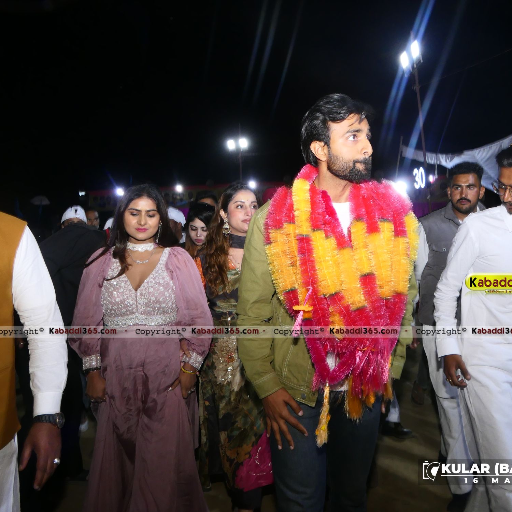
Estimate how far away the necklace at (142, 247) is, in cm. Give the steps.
Opposite edges: (126, 246), (155, 247)
True span ~ 12.0 cm
Span in pixels = sqrt((155 - 126)**2 + (247 - 246)**2) = 29 px
Focal length ~ 510 px
Distance from the camera = focal length * true span / span in pixels = 510 * 12.0 / 29 = 211.0 cm
